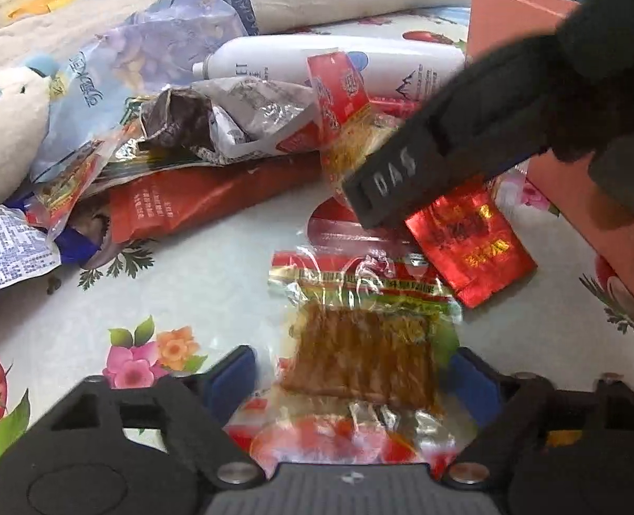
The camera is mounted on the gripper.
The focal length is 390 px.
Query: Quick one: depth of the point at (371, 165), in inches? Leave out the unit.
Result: 4.6
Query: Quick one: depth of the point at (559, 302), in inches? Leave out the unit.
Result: 6.7
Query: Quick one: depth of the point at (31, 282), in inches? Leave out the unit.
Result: 7.9
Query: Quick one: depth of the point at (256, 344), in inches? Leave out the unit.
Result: 6.6
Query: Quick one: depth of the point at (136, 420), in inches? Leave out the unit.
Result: 3.4
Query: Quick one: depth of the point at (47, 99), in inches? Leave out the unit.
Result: 9.9
